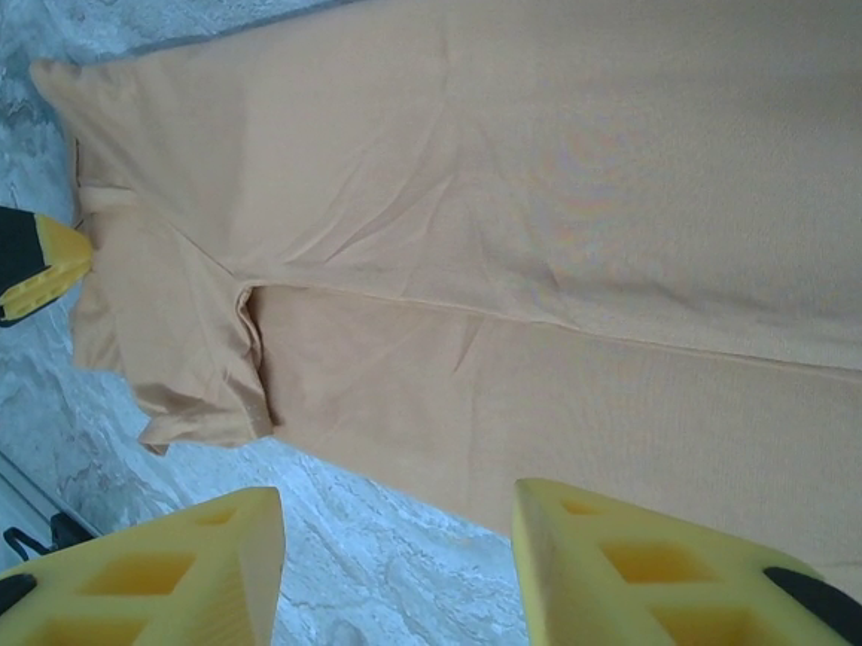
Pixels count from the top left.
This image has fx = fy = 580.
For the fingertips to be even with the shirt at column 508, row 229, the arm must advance 13.4 cm.
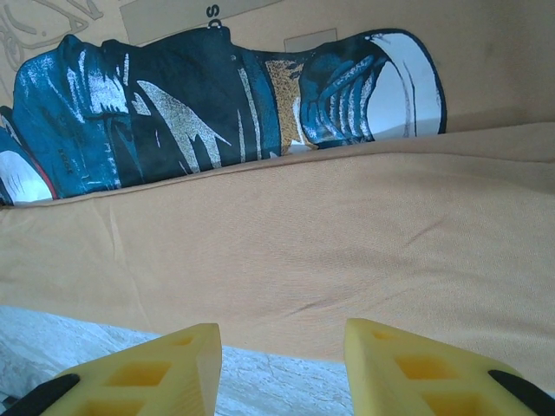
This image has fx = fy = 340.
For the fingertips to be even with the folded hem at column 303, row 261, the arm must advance 6.7 cm.
